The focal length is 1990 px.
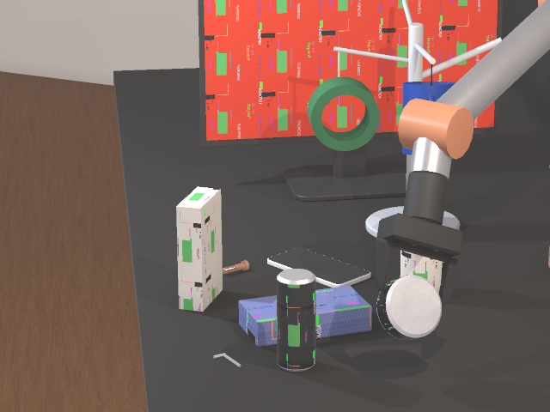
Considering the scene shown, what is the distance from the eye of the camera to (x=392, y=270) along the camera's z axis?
3.079m

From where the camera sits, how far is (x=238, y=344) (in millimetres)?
2812

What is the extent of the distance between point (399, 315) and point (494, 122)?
0.889 metres

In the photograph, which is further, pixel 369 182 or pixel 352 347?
pixel 369 182

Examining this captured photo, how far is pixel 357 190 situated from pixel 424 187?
2.341ft

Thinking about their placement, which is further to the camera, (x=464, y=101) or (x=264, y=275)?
(x=264, y=275)

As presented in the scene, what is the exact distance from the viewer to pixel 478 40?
11.202ft

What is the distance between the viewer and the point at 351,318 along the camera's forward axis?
2.838 metres

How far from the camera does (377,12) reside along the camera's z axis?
337.4 centimetres

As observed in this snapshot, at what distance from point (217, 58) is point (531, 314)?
2.529 feet

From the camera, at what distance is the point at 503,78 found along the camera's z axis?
109.62 inches

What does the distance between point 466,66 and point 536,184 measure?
0.241 meters

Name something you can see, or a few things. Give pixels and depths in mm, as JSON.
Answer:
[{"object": "box", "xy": [199, 248], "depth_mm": 2894}]

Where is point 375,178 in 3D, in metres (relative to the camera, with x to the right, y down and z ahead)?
(0.174, -0.049, 3.471)

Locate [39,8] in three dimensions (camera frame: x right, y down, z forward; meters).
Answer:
(-0.831, -0.701, 7.047)

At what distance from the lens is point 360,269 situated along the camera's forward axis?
306.0 centimetres

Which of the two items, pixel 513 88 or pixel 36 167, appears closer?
pixel 513 88

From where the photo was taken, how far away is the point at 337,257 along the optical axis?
3.133 meters
